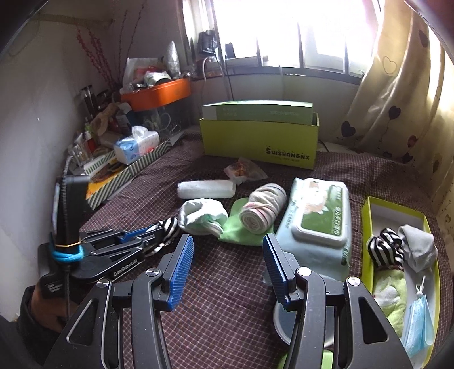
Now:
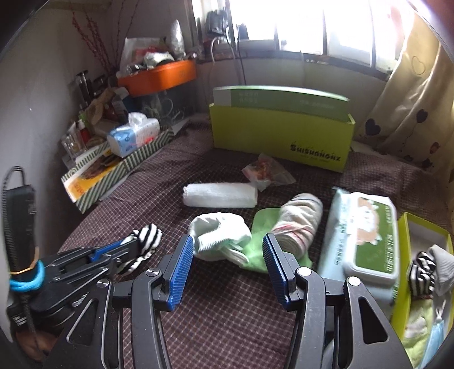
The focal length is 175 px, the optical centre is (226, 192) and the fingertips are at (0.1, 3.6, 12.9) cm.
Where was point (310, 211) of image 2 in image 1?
[271, 195]
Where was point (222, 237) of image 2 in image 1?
[204, 213]
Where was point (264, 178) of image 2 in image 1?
[241, 175]
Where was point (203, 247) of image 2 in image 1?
[189, 221]
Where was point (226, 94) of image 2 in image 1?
[212, 110]
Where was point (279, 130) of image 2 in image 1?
[256, 137]
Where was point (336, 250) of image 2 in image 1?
[287, 218]
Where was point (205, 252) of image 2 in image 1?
[191, 225]
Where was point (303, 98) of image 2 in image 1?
[273, 109]
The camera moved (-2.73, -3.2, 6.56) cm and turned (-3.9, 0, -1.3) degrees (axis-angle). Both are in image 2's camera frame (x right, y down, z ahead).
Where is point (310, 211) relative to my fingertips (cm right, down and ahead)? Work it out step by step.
Same point in image 1: (271, 195)
Lens distortion: too large to triangulate
Estimated depth ~ 17.3 cm
Right of the camera ~ 9.0 cm
Down from the camera ~ 2.1 cm
From the fingertips = (right, down, depth) - fingertips = (9.0, 2.1, 17.3) - (0.1, 3.6, 12.9) = (8.9, -1.5, 4.4) cm
Would the fingertips close on that exact spot? no
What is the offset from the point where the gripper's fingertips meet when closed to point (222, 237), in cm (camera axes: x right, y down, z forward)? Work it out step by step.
Same point in image 1: (204, 213)
Lens distortion: small
With the camera's turn undone = (204, 213) rotated by (3.9, 0, 1.3) degrees = (204, 200)
Disparity in y = 200 - 237 = -37 px
Pixels from centre = 200 - 192 = 8 px
Depth = (focal length * move down - pixels from centre * move ahead) / disparity = (175 * (-3.2) - 8 * 6.56) / (-37) = (-560 - 52.48) / (-37) = -612.48 / (-37) = 16.6 cm
Right of the camera = (x - centre x) * depth / focal length = (222 - 226) * 16.6 / 175 = -0.4 cm
Down from the camera = (y - centre y) * depth / focal length = (237 - 192) * 16.6 / 175 = 4.3 cm
From the fingertips = (right, down, depth) - fingertips = (-0.4, 4.3, 16.6) - (0.1, 3.6, 12.9) = (-0.5, 0.7, 3.7) cm
Would the fingertips close on that exact spot? no
